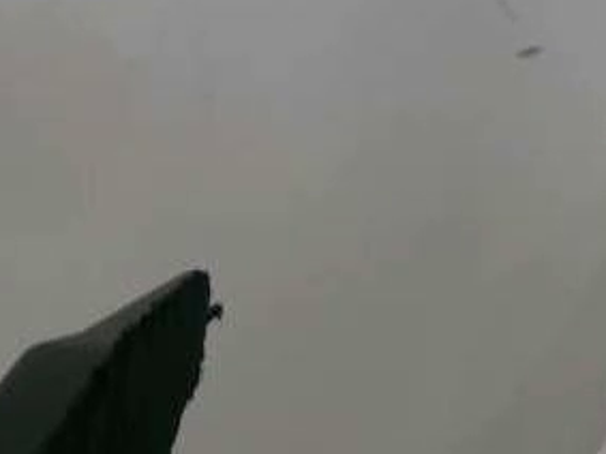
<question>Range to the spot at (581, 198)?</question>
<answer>0.354 m</answer>
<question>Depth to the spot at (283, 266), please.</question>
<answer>0.391 m</answer>
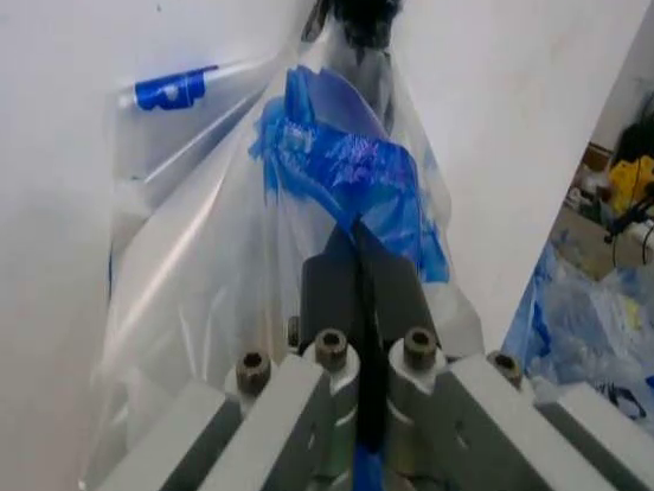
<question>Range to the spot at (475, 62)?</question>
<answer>0.388 m</answer>
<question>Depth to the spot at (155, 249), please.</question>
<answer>0.256 m</answer>
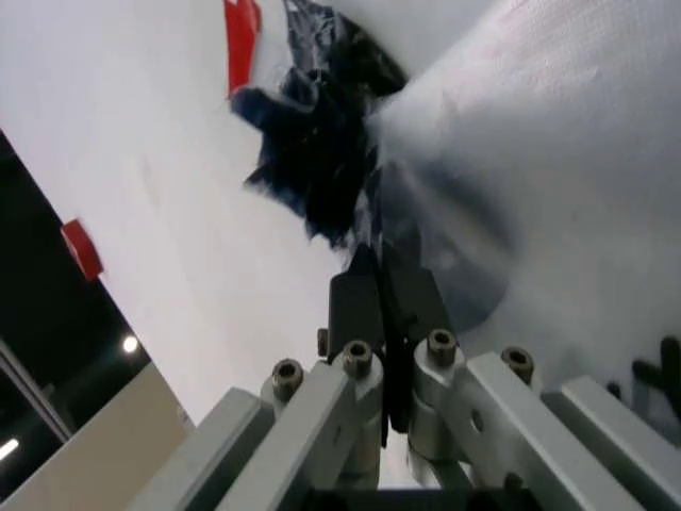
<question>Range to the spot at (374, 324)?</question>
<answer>0.103 m</answer>
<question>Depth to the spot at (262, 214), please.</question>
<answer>0.273 m</answer>
